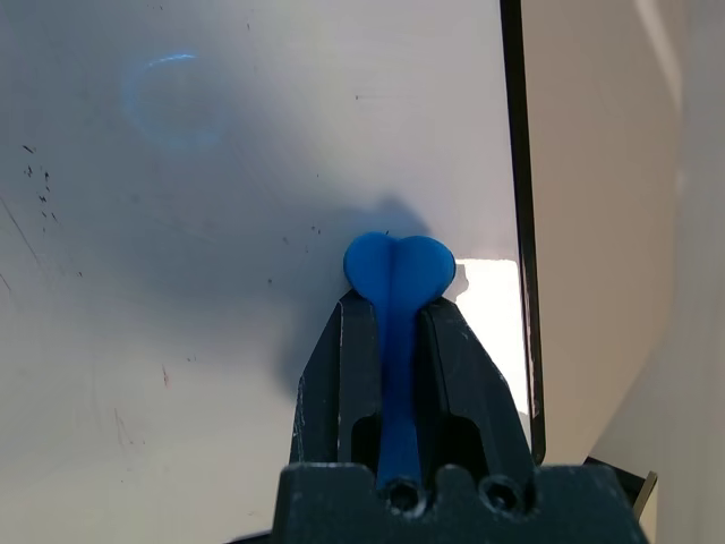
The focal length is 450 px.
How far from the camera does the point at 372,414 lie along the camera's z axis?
0.253 ft

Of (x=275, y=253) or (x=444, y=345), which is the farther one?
(x=275, y=253)

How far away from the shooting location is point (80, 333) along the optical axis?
0.404 feet

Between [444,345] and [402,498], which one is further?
[444,345]

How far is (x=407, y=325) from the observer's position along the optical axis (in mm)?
111

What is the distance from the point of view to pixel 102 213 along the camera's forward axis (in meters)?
0.118

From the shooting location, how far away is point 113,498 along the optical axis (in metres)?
0.140

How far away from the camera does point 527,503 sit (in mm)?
61

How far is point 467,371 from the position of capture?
3.44 inches

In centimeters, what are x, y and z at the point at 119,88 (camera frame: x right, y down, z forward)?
(-5.9, -4.6, 11.0)

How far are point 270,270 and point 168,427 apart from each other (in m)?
0.061

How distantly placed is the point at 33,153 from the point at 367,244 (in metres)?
0.085

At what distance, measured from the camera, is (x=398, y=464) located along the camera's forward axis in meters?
0.108

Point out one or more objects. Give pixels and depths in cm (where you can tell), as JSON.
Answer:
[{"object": "faint bluish ring", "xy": [170, 86]}, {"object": "blue eraser", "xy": [398, 266], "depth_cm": 11.4}]

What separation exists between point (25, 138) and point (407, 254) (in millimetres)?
97

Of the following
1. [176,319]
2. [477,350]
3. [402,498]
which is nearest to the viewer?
[402,498]

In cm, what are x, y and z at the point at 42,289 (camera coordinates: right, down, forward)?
(-8.3, 0.5, 11.7)
